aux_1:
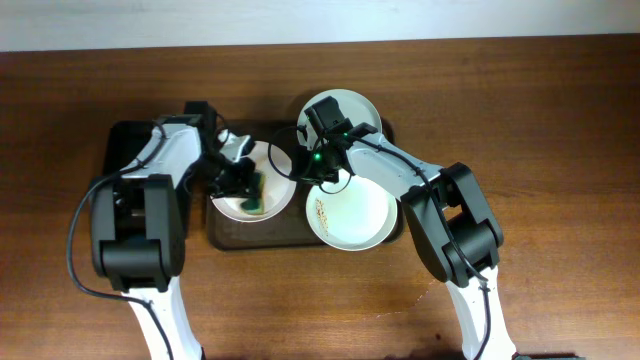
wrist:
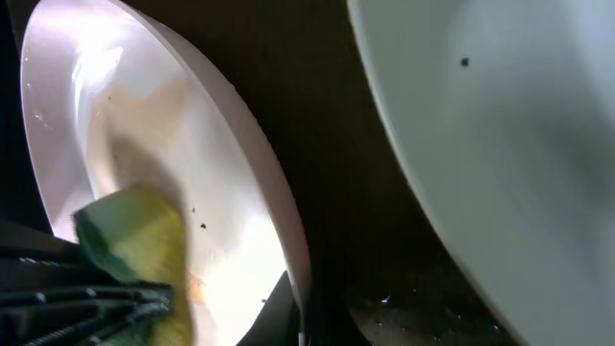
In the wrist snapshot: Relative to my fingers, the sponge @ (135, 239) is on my left.
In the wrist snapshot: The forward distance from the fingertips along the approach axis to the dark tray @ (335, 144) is 12 mm.
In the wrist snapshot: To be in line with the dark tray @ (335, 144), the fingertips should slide 9 mm to the right.
